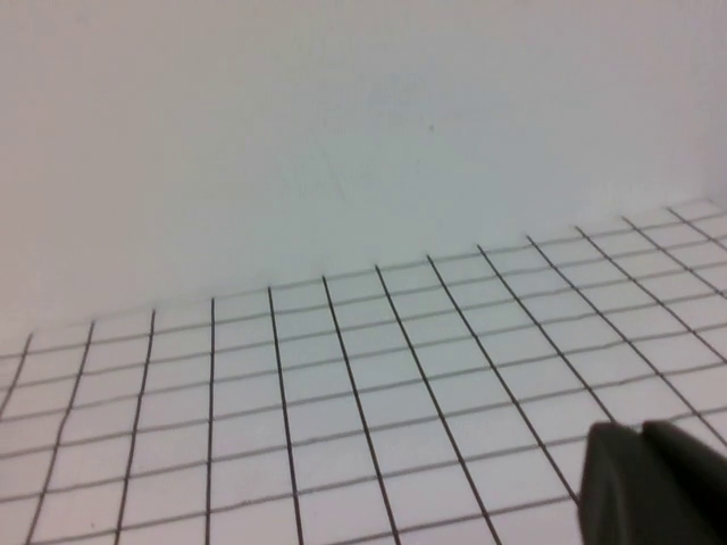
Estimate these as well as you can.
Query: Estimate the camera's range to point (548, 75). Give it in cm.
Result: 46.0 centimeters
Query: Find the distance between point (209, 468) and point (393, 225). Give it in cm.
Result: 22.3 centimeters
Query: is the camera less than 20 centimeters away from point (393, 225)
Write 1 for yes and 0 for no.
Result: 0
